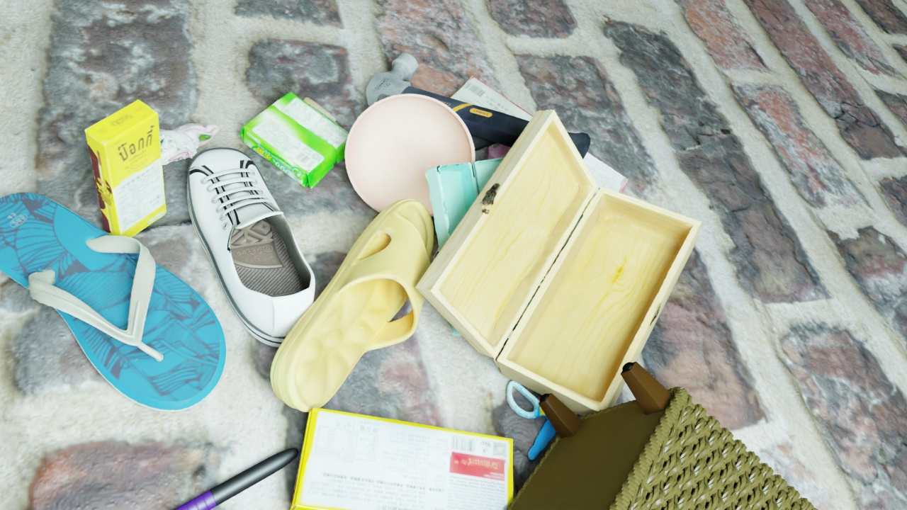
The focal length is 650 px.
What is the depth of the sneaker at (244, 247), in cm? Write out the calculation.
Edge pixels: (201, 152), (290, 330)
Real size parallel to the image plane ~ 20.6 cm
Apparent size = sqrt((290 - 201)**2 + (330 - 152)**2) = 199 px
Distance from the camera = focal length * real size / apparent size = 650 * 20.6 / 199 = 67.3 cm
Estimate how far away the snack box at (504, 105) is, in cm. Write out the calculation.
Edge pixels: (462, 86), (627, 185)
Real size parallel to the image plane ~ 27.3 cm
Apparent size = sqrt((627 - 462)**2 + (185 - 86)**2) = 192 px
Distance from the camera = focal length * real size / apparent size = 650 * 27.3 / 192 = 92.4 cm
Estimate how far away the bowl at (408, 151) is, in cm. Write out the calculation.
Edge pixels: (344, 152), (475, 152)
Real size parallel to the image plane ~ 16.0 cm
Apparent size = 475 - 344 = 131 px
Distance from the camera = focal length * real size / apparent size = 650 * 16.0 / 131 = 79.4 cm
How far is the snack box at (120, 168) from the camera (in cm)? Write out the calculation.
Edge pixels: (117, 111), (141, 231)
Real size parallel to the image plane ~ 11.9 cm
Apparent size = sqrt((141 - 117)**2 + (231 - 111)**2) = 122 px
Distance from the camera = focal length * real size / apparent size = 650 * 11.9 / 122 = 63.4 cm
